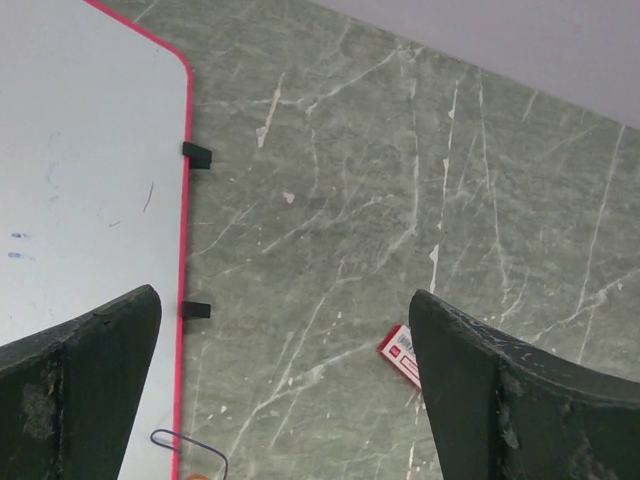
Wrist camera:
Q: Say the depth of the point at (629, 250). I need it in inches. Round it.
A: 23 inches
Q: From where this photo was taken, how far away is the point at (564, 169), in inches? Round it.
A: 23 inches
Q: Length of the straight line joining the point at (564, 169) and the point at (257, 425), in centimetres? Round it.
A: 51 centimetres
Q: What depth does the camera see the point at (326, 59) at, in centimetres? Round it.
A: 53 centimetres
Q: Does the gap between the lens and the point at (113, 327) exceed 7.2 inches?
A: No
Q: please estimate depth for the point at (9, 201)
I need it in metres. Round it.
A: 0.28 metres
